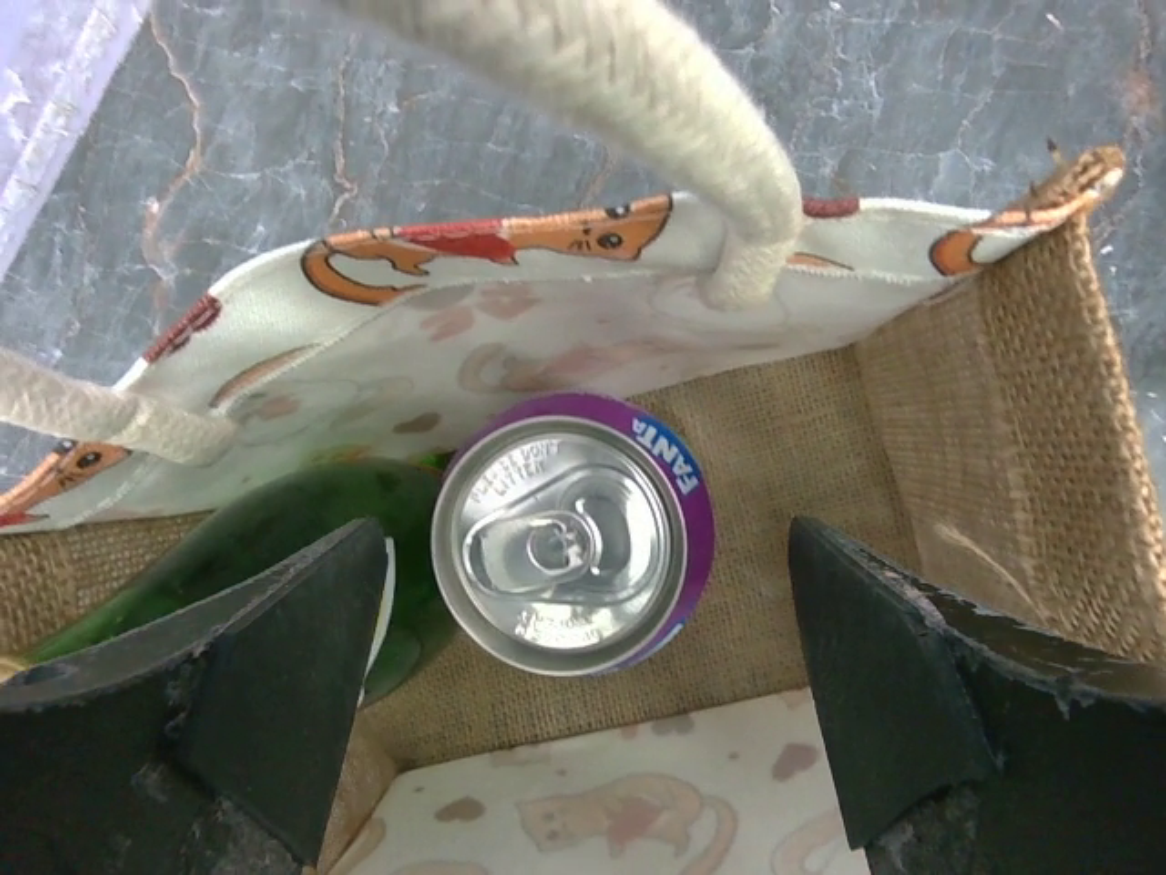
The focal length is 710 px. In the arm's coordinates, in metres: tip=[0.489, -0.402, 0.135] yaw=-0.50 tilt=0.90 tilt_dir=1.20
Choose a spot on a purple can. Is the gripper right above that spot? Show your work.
Purple can: at (572, 518)
Where the gripper would land: (582, 528)
Offset right in the picture ≈ -0.002 m
Offset up in the picture ≈ 0.002 m
Picture right, in the arm's axes = (cos(yaw), sin(yaw)) = (cos(-0.50), sin(-0.50)) = (0.878, -0.479)
Picture up, in the arm's axes = (-sin(yaw), cos(yaw)) = (0.479, 0.878)
Move = offset right × picture right + offset up × picture up = -0.002 × (0.878, -0.479) + 0.002 × (0.479, 0.878) = (-0.001, 0.003) m
Target = tip + move = (0.489, -0.402) + (-0.001, 0.003) = (0.488, -0.399) m
Distance to move = √((-0.001)² + 0.003²) = 0.003 m
Lined up (within 0.02 m)? 0.003 < 0.02, so yes
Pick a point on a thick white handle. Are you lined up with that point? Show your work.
Thick white handle: at (616, 68)
Where the gripper would land: (582, 528)
Offset right in the picture ≈ 0.020 m
Offset up in the picture ≈ 0.041 m
Picture right, in the arm's axes = (cos(yaw), sin(yaw)) = (cos(-0.50), sin(-0.50)) = (0.878, -0.479)
Picture up, in the arm's axes = (-sin(yaw), cos(yaw)) = (0.479, 0.878)
Move = offset right × picture right + offset up × picture up = 0.020 × (0.878, -0.479) + 0.041 × (0.479, 0.878) = (0.037, 0.026) m
Target = tip + move = (0.489, -0.402) + (0.037, 0.026) = (0.526, -0.376) m
Distance to move = √(0.037² + 0.026²) = 0.045 m
Lined up (within 0.02 m)? 0.045 ≥ 0.02, so no
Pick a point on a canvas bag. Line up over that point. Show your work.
Canvas bag: at (897, 372)
Where the gripper would land: (582, 528)
Offset right in the picture ≈ 0.074 m
Offset up in the picture ≈ 0.035 m
Picture right, in the arm's axes = (cos(yaw), sin(yaw)) = (cos(-0.50), sin(-0.50)) = (0.878, -0.479)
Picture up, in the arm's axes = (-sin(yaw), cos(yaw)) = (0.479, 0.878)
Move = offset right × picture right + offset up × picture up = 0.074 × (0.878, -0.479) + 0.035 × (0.479, 0.878) = (0.082, -0.005) m
Target = tip + move = (0.489, -0.402) + (0.082, -0.005) = (0.571, -0.407) m
Distance to move = √(0.082² + (-0.005)²) = 0.082 m
Lined up before moving (within 0.02 m)? 0.082 ≥ 0.02, so no
